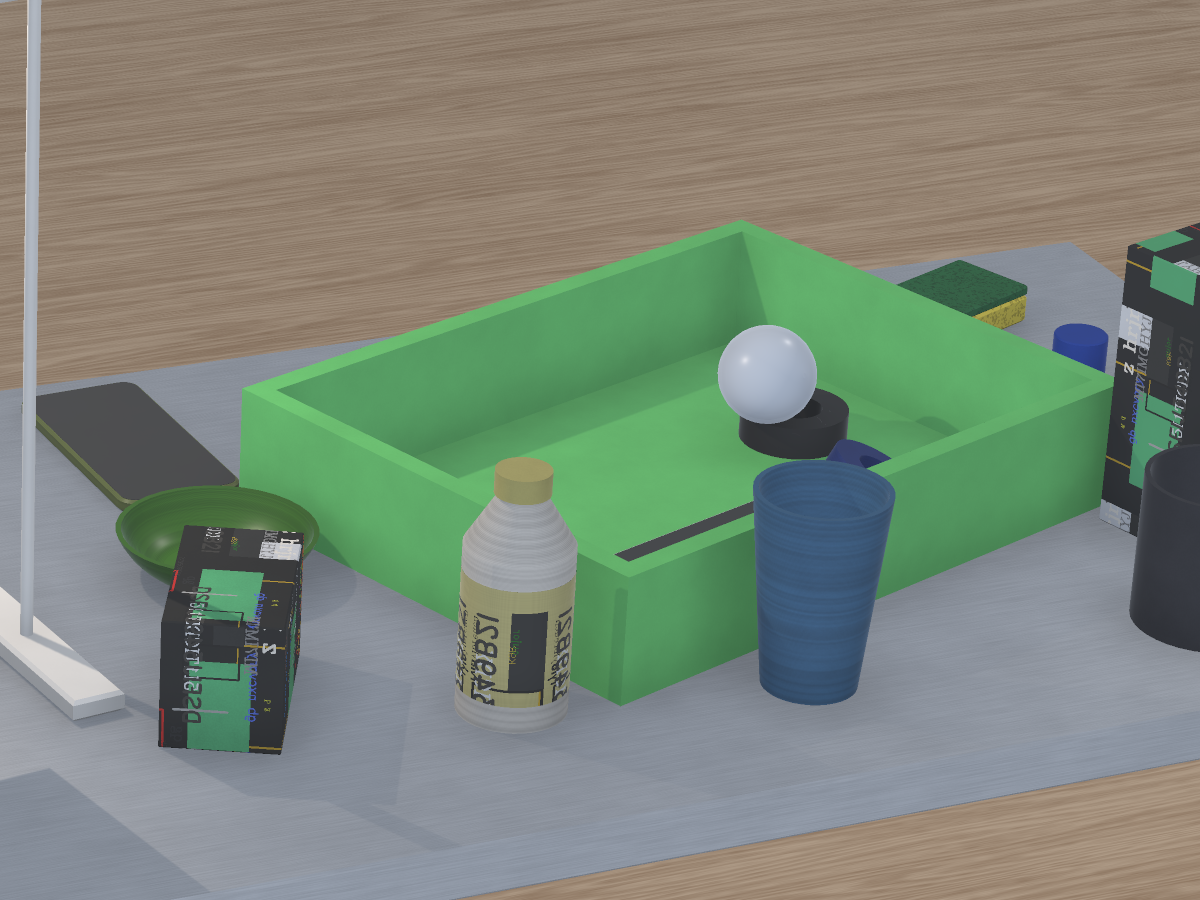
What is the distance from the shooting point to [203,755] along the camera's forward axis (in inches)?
106.31

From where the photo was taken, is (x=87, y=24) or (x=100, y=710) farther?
(x=87, y=24)

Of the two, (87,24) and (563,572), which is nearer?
(563,572)

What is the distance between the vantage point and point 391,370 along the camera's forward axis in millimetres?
2994

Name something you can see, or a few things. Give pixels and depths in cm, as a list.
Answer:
- cup (817, 575): 274.8 cm

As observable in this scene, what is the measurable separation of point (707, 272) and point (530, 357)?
0.484 feet

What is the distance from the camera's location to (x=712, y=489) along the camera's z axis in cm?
301.6

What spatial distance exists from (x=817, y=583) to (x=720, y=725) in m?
0.09

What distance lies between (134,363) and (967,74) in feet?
3.86

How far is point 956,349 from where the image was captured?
307.7 centimetres

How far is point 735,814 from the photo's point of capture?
106.12 inches

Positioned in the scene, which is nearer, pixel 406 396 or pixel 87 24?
pixel 406 396

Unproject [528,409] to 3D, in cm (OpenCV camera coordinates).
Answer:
(-4.2, -2.4, 309.1)

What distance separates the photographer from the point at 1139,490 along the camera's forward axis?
2.98 metres

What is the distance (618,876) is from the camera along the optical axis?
13.139 feet

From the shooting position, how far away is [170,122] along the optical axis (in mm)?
5352

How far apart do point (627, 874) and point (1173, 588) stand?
1.21m

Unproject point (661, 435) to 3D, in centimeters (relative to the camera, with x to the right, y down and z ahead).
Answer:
(3.6, -0.8, 307.8)
